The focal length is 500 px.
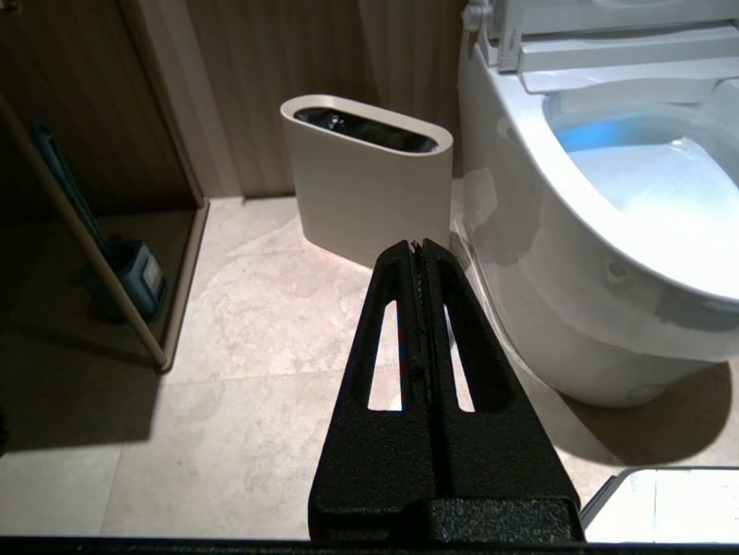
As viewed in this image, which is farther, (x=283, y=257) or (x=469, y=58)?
(x=283, y=257)

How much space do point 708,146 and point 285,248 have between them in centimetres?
80.8

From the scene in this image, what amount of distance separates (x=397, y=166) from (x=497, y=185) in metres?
0.164

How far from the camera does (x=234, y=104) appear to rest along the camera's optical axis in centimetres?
106.0

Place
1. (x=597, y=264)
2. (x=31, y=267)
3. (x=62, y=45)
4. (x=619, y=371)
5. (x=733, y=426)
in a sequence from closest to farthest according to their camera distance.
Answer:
(x=597, y=264) → (x=619, y=371) → (x=733, y=426) → (x=62, y=45) → (x=31, y=267)

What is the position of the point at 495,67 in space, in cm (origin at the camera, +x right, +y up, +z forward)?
(18.7, 31.2, 74.7)

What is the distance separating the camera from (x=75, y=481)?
800 millimetres

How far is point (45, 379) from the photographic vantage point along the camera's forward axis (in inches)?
37.08

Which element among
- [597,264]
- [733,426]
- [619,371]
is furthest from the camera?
[733,426]

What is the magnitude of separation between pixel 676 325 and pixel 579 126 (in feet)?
1.226

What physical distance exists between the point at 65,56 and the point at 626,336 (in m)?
1.082

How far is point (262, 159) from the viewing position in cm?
117.3

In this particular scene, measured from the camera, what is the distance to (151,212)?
1241 mm

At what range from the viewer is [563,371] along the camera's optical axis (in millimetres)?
792

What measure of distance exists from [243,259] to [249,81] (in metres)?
0.371

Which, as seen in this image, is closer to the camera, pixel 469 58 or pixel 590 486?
pixel 590 486

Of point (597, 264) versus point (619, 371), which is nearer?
point (597, 264)

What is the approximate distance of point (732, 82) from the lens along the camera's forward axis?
2.304 feet

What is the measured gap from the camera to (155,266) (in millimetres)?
1006

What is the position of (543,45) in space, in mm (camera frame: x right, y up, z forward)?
(246, 328, 709)

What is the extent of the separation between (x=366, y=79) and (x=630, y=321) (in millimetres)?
720

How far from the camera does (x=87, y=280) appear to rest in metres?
0.937

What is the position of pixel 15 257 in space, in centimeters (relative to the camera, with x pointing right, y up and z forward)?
(-83.2, 4.6, 117.1)
